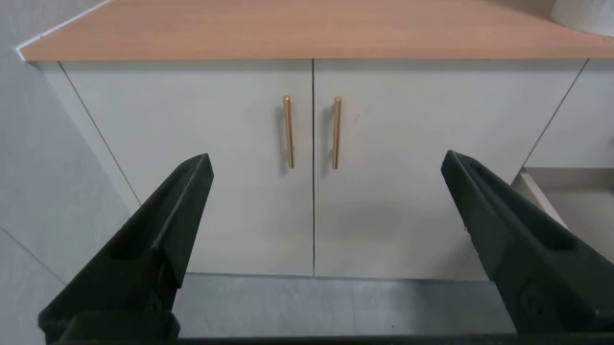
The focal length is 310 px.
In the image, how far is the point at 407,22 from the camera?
22.11 inches

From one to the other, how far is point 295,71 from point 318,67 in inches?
1.54

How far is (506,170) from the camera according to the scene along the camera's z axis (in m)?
0.640

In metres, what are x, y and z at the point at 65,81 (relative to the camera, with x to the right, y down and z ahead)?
(-0.414, -0.162, 0.538)

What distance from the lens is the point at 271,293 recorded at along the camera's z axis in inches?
42.79

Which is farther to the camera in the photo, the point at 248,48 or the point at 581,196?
the point at 581,196

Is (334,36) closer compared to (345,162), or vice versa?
(334,36)

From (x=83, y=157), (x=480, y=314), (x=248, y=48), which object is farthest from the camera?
(x=480, y=314)

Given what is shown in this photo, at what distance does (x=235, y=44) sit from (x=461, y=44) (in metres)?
0.345

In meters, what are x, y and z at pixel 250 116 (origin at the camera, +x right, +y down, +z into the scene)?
(-0.099, -0.108, 0.572)

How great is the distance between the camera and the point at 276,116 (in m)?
0.570

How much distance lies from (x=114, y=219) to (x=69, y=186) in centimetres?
15.9

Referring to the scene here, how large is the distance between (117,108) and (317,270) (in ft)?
2.257

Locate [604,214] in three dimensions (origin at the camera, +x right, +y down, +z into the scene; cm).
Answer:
(71.6, 9.3, 74.3)

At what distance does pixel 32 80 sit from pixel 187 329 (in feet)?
2.645

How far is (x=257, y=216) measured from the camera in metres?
0.782

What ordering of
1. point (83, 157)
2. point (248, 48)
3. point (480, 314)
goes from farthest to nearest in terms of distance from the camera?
point (480, 314) > point (83, 157) > point (248, 48)

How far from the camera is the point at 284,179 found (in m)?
0.688

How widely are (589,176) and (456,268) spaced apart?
0.411 m

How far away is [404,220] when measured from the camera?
2.542 feet

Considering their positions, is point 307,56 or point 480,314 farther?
point 480,314

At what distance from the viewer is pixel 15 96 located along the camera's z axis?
48.8 centimetres

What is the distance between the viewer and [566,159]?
0.623 meters
